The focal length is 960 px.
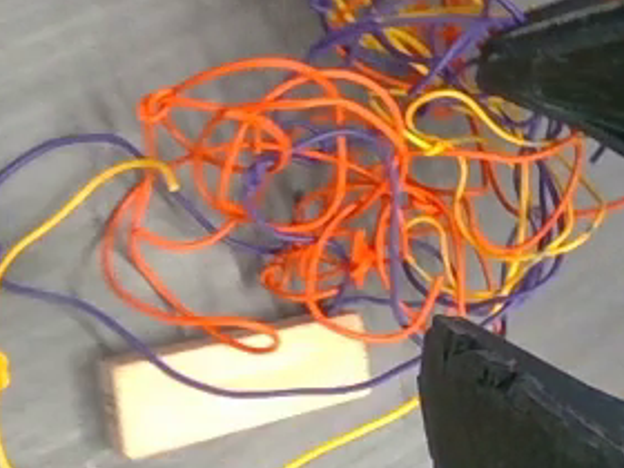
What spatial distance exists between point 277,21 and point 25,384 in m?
0.124

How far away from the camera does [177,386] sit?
0.251m

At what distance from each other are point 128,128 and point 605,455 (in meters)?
0.185

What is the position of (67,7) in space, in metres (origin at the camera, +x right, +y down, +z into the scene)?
(-0.064, -0.059, 0.244)

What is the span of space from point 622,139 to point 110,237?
129mm

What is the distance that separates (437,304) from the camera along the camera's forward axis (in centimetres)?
30.6

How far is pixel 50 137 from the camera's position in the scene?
0.243 m

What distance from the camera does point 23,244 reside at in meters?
0.240

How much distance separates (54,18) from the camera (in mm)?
243

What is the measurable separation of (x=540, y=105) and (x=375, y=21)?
5.2 centimetres

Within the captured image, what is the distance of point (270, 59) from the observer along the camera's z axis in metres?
0.269

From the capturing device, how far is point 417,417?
12.10 inches

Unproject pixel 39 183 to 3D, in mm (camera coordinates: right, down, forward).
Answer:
(-71, -13, 242)

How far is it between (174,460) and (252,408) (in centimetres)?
2.6

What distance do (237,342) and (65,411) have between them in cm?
5.1

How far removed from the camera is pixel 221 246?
0.887ft

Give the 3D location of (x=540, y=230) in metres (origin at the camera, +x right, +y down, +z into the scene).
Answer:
(0.066, -0.001, 0.298)

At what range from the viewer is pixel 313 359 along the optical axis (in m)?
0.280
